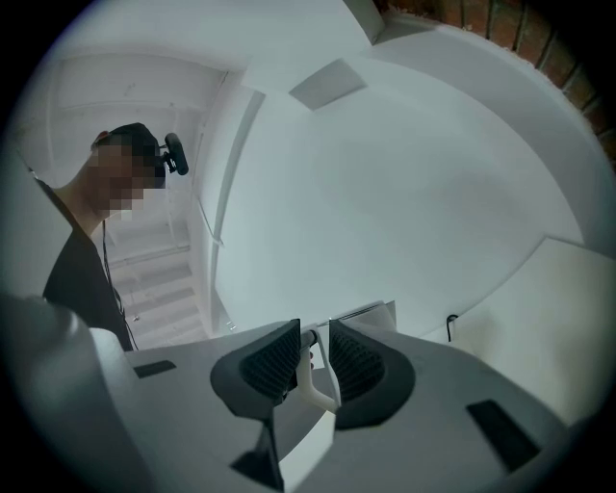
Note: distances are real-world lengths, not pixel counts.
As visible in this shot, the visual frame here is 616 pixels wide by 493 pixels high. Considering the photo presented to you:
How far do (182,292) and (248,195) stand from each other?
3.826m

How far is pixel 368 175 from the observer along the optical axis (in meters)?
0.381

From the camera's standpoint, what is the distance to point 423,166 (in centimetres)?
28.7

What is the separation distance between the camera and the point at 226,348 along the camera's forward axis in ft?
0.200

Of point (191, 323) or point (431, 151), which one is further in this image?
point (191, 323)

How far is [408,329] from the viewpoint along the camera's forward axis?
0.379 meters

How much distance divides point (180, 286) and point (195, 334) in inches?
84.87

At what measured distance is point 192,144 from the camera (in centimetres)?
111.1

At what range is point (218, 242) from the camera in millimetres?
1129

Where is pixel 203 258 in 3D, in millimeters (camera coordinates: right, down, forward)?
(-1343, 123, 1543)

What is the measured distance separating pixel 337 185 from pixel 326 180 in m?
0.045

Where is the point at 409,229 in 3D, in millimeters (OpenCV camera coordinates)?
(254, -50, 344)

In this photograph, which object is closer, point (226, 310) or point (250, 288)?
point (250, 288)

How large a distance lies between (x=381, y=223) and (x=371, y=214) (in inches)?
1.63

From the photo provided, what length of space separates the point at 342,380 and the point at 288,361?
42mm

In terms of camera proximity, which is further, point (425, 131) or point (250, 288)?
point (250, 288)

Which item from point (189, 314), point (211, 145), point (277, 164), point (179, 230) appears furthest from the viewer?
point (189, 314)

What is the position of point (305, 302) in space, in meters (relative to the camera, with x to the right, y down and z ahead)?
(-0.035, 0.246, 0.638)

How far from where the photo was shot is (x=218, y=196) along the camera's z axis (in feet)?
3.008

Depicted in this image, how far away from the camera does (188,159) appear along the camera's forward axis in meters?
1.175

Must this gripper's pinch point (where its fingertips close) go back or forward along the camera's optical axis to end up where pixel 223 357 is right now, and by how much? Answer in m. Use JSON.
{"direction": "back", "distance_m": 0.053}

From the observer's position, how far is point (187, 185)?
4.505ft

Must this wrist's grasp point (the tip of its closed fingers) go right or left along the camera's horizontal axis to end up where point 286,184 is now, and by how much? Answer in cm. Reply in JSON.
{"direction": "left", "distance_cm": 10.6}

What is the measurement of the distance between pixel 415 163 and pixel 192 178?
204.3 centimetres

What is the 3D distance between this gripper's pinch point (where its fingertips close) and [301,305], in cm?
59.6

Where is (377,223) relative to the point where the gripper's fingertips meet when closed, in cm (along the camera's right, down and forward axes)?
(19.1, -12.3, 28.8)

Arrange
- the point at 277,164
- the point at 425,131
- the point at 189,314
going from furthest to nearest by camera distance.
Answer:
1. the point at 189,314
2. the point at 277,164
3. the point at 425,131
